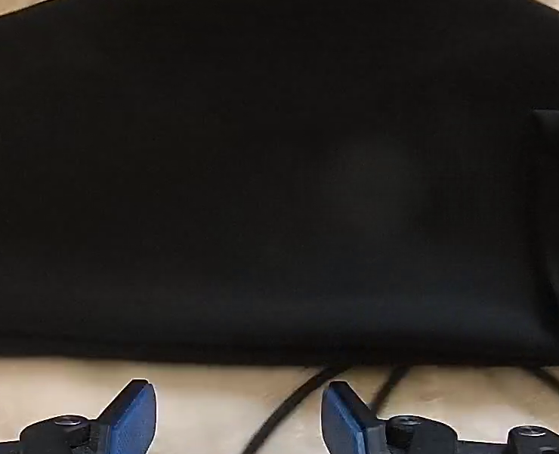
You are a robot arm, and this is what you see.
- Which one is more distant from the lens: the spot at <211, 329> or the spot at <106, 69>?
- Looks like the spot at <106, 69>.
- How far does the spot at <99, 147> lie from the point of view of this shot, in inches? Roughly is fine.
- Roughly 8 in from the viewpoint.
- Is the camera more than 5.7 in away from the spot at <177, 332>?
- yep
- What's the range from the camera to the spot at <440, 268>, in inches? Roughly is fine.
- Depth: 8 in.
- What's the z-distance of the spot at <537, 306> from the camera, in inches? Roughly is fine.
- About 7 in.
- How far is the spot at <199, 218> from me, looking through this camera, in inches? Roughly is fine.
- Roughly 8 in from the viewpoint.
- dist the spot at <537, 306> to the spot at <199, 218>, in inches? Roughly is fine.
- roughly 5 in
